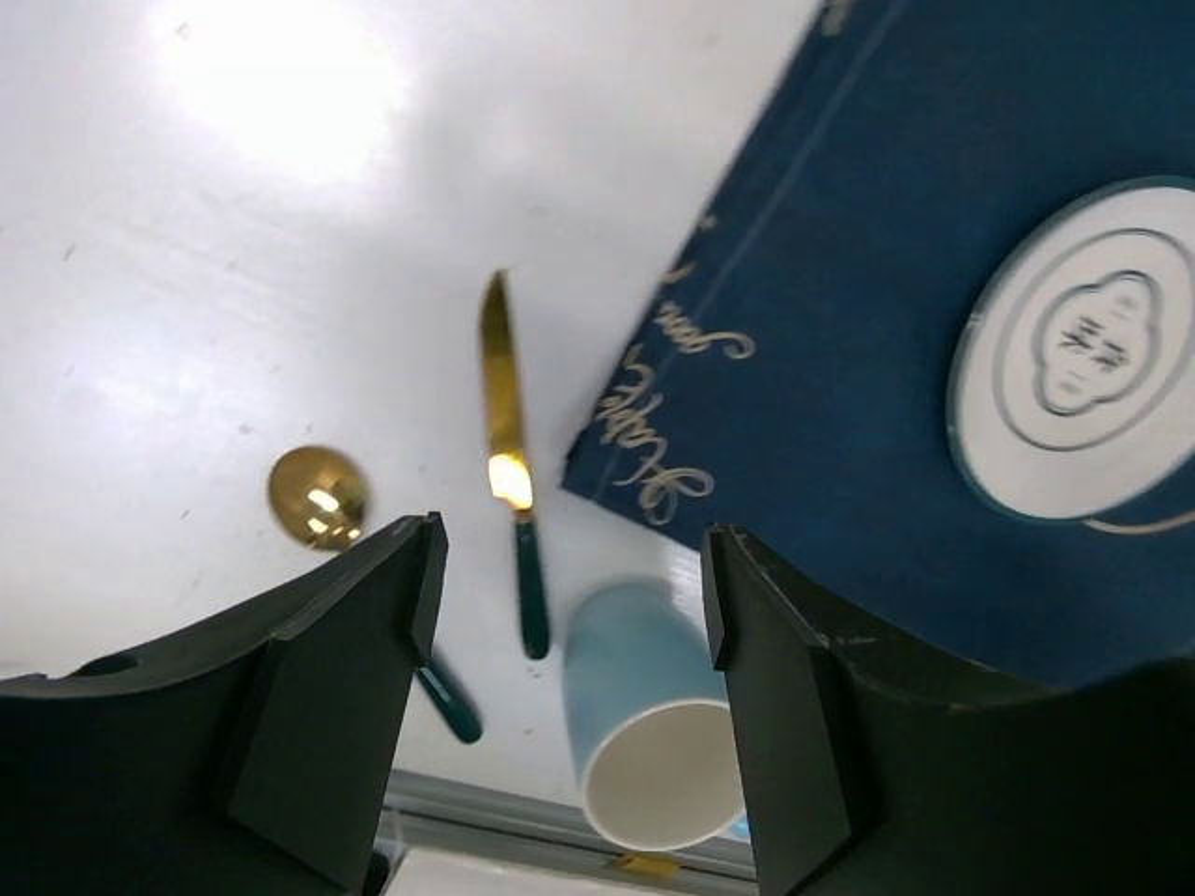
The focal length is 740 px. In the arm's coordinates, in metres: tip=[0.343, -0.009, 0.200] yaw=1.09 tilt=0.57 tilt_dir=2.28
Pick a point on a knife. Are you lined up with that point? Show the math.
Knife: pixel (505, 406)
Going straight down, the gripper lands at: (489, 346)
Offset right in the picture ≈ 0.005 m
Offset up in the picture ≈ -0.028 m
Picture right, in the arm's axes = (cos(yaw), sin(yaw)) = (cos(1.09), sin(1.09)) = (0.462, 0.887)
Picture up, in the arm's axes = (-sin(yaw), cos(yaw)) = (-0.887, 0.462)
Move = offset right × picture right + offset up × picture up = 0.005 × (0.462, 0.887) + (-0.028) × (-0.887, 0.462) = (0.027, -0.009) m
Goal = tip + move = (0.343, -0.009) + (0.027, -0.009) = (0.370, -0.018) m
Length of the move = √(0.027² + (-0.009)²) = 0.028 m
Lined up (within 0.02 m)? 0.028 ≥ 0.02, so no
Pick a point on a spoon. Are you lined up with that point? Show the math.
Spoon: pixel (318, 486)
Going straight down, the gripper lands at: (489, 346)
Offset right in the picture ≈ -0.079 m
Offset up in the picture ≈ -0.060 m
Picture right, in the arm's axes = (cos(yaw), sin(yaw)) = (cos(1.09), sin(1.09)) = (0.462, 0.887)
Picture up, in the arm's axes = (-sin(yaw), cos(yaw)) = (-0.887, 0.462)
Move = offset right × picture right + offset up × picture up = -0.079 × (0.462, 0.887) + (-0.060) × (-0.887, 0.462) = (0.017, -0.098) m
Goal = tip + move = (0.343, -0.009) + (0.017, -0.098) = (0.360, -0.107) m
Length of the move = √(0.017² + (-0.098)²) = 0.099 m
Lined up (within 0.02 m)? 0.099 ≥ 0.02, so no
